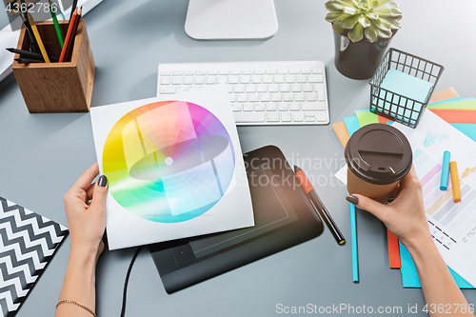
Looking at the black wire basket and the paper coffee cup, what sits nearer the lens is the paper coffee cup.
Of the two, the graphics tablet and the white computer keyboard, the farther is the white computer keyboard.
The wooden pencil holder lies at roughly 79.9 centimeters from the camera.
Seen from the camera, of the printed chart paper near (170,168) and the point at (407,44) the further one is the point at (407,44).
